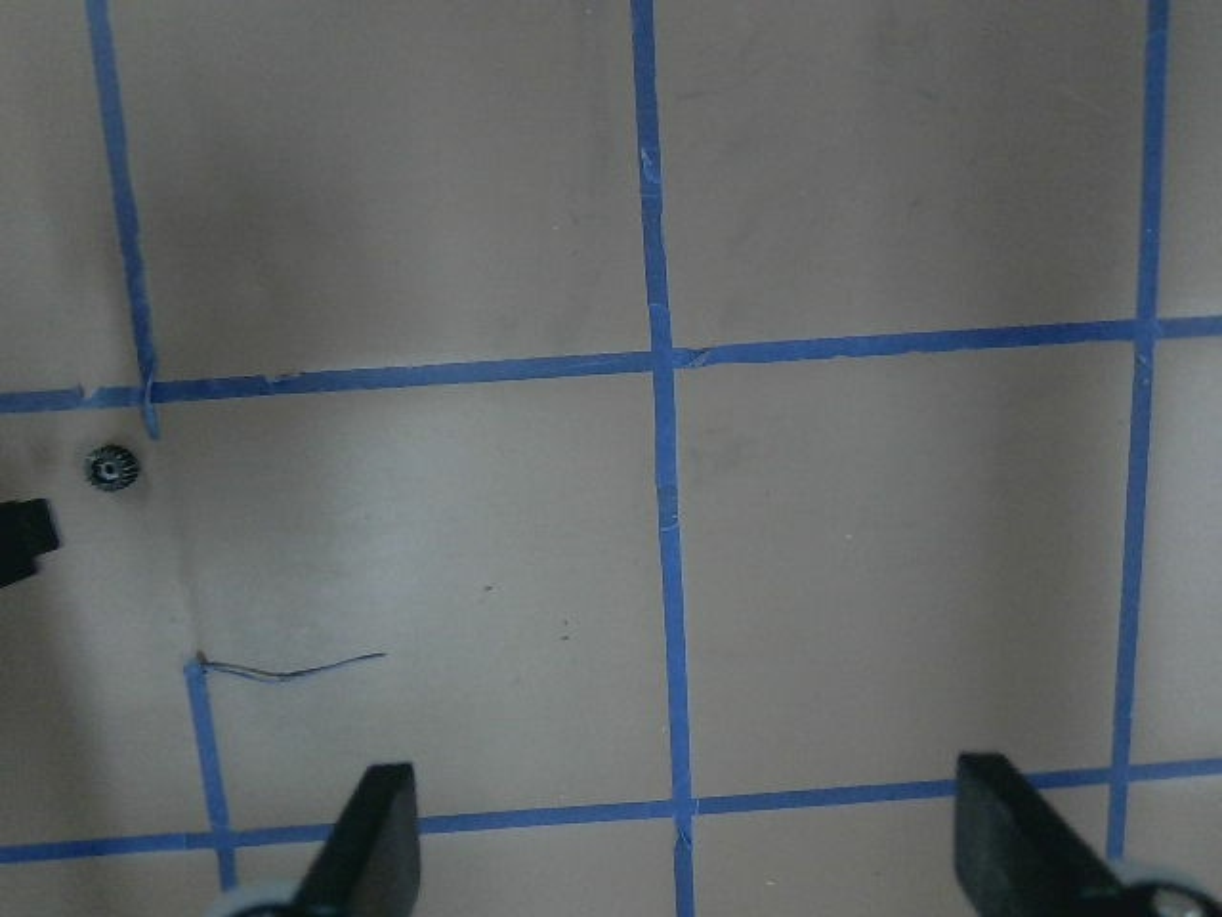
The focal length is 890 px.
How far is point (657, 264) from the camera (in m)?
0.423
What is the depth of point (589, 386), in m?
0.434
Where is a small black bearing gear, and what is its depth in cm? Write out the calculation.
Position in the image: (111, 469)
Edges: (86, 468), (138, 468)
Size in the image = 138 − 86 = 52 px
Actual size ≈ 2.4 cm
Distance from the camera = focal length × actual size / size in the image = 890 × 2.4 / 52 = 41.1 cm
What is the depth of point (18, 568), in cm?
33.5
